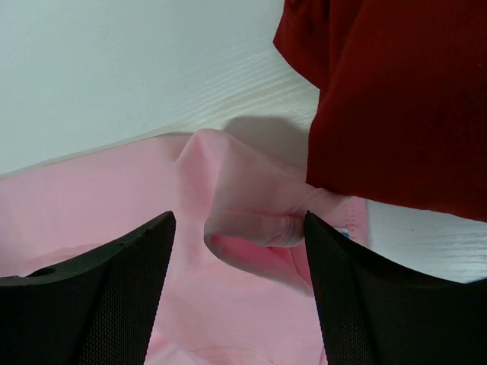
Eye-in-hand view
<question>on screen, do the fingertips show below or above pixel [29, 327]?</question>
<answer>above</answer>
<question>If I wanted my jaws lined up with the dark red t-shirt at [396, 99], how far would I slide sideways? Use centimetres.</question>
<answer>6.8 right</answer>
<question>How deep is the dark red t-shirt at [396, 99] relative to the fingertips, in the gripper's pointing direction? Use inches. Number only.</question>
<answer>1.1</answer>
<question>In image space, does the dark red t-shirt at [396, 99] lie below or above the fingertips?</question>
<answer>above</answer>
